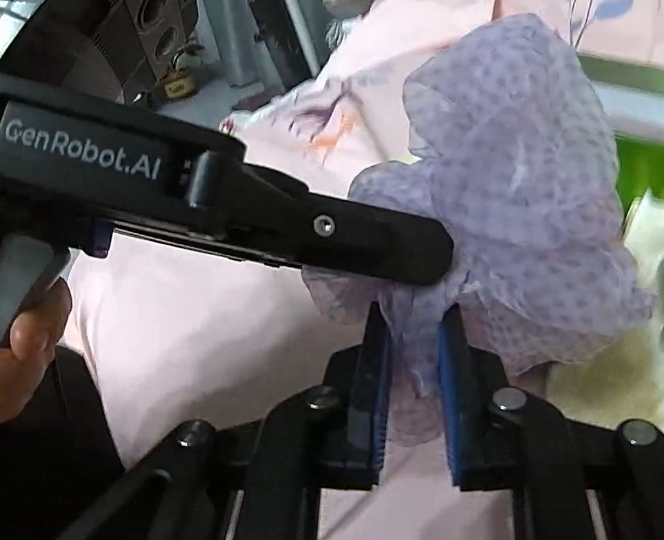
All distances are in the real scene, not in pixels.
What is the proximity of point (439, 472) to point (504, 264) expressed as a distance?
0.347ft

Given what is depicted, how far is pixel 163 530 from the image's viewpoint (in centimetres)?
5.4

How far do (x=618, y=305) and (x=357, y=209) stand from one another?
76 mm

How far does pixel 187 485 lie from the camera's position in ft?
0.21

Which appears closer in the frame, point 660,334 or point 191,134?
point 191,134

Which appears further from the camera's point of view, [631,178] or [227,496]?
[631,178]

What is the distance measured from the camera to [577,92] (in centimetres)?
9.2

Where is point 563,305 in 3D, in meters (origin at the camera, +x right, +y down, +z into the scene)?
(0.060, 0.011, 0.100)

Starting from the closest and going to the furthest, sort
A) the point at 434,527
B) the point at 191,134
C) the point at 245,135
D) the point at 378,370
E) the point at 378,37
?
the point at 191,134
the point at 378,370
the point at 434,527
the point at 245,135
the point at 378,37

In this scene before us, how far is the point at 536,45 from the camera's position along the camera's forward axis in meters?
0.09

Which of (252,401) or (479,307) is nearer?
(479,307)

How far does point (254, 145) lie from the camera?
1.442ft

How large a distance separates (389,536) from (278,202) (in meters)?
0.14

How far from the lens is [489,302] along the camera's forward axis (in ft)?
0.35

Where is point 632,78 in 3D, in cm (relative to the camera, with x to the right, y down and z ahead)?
(29.8, -18.9, 31.4)

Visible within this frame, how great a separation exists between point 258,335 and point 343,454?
0.578 feet

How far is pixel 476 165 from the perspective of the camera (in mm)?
103

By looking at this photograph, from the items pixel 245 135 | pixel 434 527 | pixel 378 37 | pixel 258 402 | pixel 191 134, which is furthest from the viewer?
pixel 378 37

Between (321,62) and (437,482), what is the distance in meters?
1.46

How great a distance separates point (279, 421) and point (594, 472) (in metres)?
0.06

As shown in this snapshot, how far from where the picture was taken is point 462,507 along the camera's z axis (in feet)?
0.48

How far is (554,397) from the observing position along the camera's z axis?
162mm

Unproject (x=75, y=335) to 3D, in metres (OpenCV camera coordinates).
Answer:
(-0.207, 0.058, 0.292)
